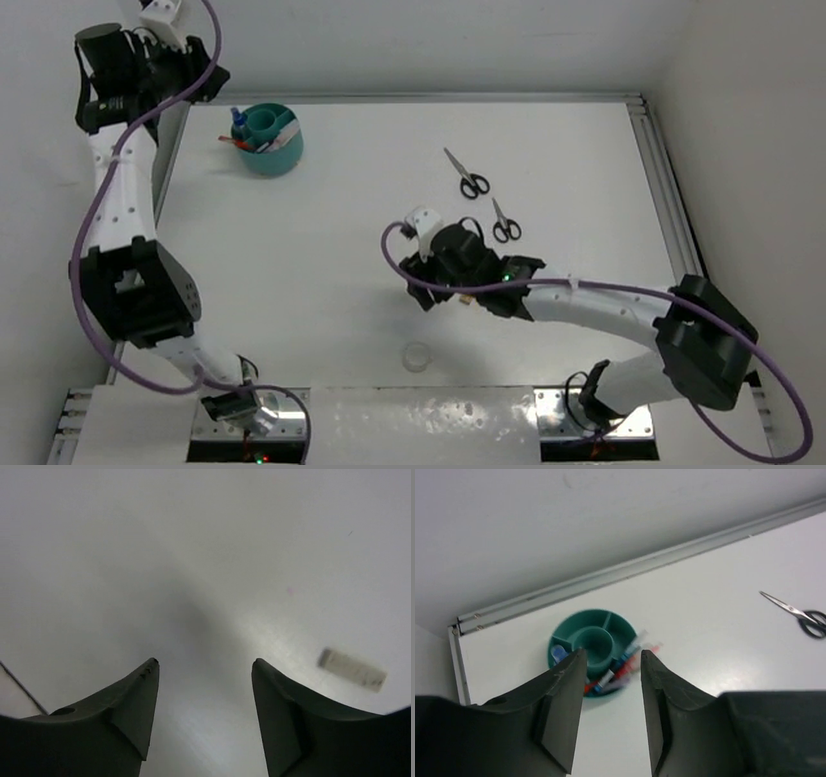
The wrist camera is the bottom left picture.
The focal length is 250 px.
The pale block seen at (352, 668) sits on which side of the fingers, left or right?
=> Right
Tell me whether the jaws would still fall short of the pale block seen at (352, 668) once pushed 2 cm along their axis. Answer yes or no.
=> Yes
